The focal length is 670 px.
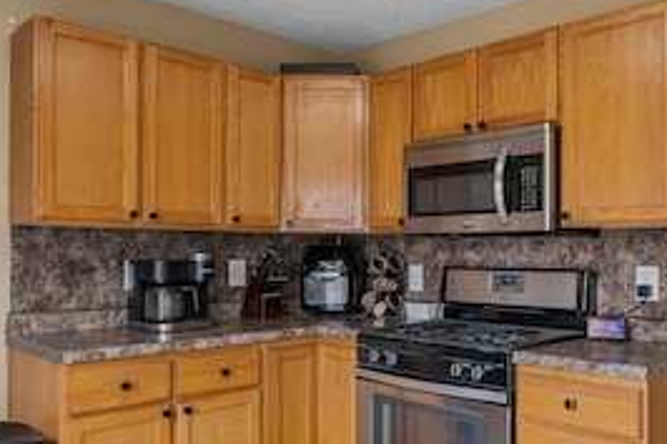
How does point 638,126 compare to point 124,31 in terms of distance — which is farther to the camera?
point 124,31

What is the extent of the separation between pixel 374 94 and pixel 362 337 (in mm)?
1334

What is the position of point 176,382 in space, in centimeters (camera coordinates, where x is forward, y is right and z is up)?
(280, -62, -66)

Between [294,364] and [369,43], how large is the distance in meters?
1.98

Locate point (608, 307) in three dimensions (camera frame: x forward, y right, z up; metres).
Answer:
(2.78, 1.21, -0.38)

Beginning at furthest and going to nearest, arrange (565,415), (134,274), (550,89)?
(134,274) → (550,89) → (565,415)

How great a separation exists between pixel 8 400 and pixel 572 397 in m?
2.31

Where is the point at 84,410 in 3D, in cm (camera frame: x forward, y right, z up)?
(258, -90, -70)

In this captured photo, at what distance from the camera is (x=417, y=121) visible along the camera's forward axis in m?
3.31

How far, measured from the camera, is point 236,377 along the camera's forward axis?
9.74 feet

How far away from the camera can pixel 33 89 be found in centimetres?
283

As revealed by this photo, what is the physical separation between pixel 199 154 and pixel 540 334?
1773 millimetres

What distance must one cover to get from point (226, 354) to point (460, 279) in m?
1.21

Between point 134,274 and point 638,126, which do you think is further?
point 134,274

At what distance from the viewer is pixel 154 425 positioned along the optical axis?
9.00 feet

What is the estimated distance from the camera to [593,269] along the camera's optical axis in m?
2.85

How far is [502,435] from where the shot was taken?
7.77 feet

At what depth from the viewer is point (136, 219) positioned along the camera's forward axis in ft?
9.98

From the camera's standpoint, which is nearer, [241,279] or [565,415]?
[565,415]

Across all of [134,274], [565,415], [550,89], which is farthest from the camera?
[134,274]

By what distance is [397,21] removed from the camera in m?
3.62

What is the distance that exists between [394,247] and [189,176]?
122 cm

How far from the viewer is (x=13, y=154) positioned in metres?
3.00
